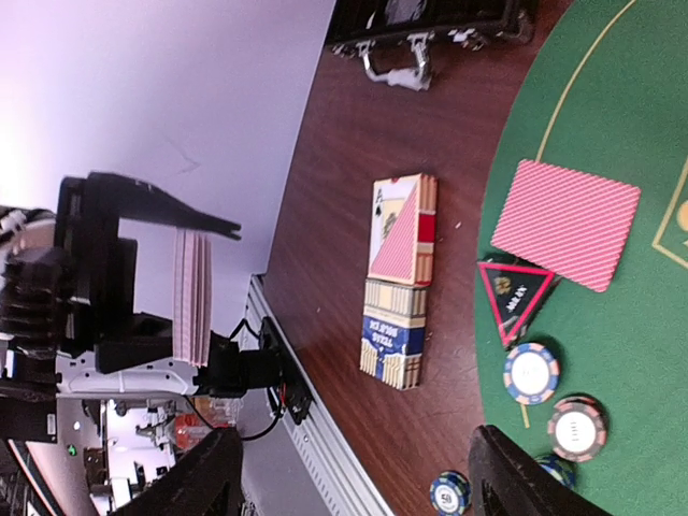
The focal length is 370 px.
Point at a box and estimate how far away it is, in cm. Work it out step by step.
Location: (404, 201)
Edges: (399, 283), (406, 176)
Apparent size = sqrt((406 - 399)**2 + (283 - 176)**2) = 107 px
Physical size ~ 9.1 cm
Distance from the camera = focal length * physical size / apparent size = 370 * 9.1 / 107 = 31.5 cm
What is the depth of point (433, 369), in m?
0.29
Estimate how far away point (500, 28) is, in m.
0.20
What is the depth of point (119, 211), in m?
0.16
